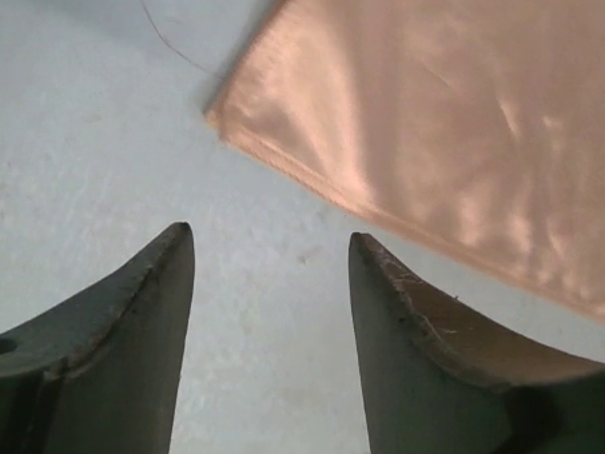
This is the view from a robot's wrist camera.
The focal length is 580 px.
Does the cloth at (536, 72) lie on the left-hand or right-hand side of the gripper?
right
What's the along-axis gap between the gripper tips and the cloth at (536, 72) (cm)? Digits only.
10
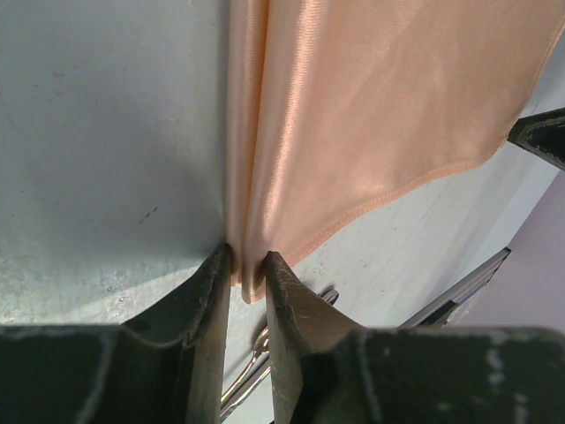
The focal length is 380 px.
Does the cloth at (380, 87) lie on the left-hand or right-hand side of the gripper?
right
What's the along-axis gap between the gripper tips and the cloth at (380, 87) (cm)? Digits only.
6
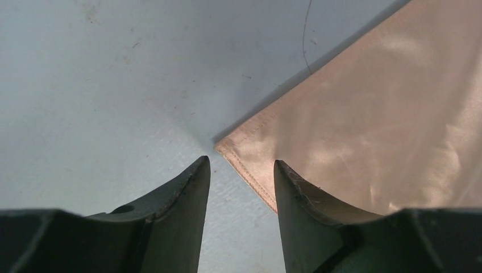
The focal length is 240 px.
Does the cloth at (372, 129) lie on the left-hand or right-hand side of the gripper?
right
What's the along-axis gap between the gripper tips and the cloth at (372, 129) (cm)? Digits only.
2
